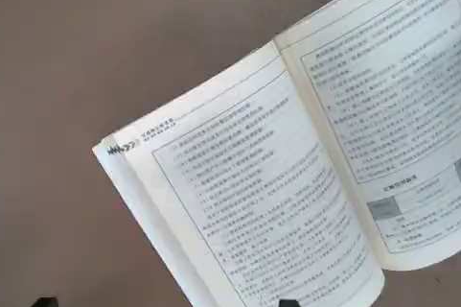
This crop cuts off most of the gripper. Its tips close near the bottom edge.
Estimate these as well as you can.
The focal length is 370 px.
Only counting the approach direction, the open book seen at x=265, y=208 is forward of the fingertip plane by 131 mm.
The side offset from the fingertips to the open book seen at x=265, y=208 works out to 63 mm to the right.
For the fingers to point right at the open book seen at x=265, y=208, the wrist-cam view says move up.
